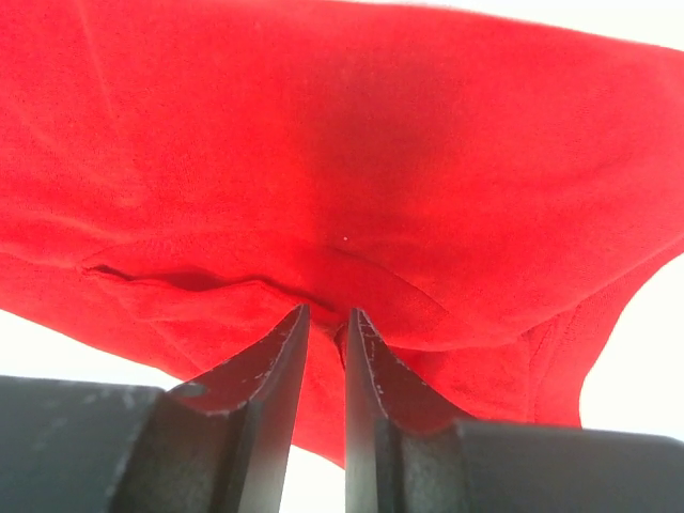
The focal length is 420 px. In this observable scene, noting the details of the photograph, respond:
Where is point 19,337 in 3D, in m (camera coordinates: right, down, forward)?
(-0.180, 0.042, 0.229)

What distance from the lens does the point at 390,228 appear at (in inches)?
6.42

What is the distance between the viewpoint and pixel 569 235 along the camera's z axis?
0.151 m

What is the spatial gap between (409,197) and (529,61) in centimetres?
5.8

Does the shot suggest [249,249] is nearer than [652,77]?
No

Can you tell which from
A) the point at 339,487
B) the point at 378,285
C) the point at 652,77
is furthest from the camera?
the point at 339,487

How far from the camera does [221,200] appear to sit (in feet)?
0.526

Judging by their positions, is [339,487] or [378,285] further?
[339,487]

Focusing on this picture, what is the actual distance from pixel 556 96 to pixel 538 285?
67mm

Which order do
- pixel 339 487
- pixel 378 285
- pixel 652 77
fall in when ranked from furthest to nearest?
pixel 339 487 > pixel 378 285 > pixel 652 77

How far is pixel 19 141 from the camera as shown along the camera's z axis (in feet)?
0.532

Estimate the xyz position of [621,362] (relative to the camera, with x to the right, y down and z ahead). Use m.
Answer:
(0.124, 0.045, 0.184)

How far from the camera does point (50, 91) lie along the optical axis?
150 mm

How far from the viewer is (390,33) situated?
0.127 metres

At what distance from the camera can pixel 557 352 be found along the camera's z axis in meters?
0.183

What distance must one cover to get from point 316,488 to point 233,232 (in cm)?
18.2

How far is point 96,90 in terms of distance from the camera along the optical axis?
0.482 ft

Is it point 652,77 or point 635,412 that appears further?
point 635,412

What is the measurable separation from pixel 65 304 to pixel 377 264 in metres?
0.148

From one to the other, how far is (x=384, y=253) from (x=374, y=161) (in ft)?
0.123

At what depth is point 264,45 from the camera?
13.4cm

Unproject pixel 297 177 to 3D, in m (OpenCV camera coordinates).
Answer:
(-0.017, -0.031, 0.154)
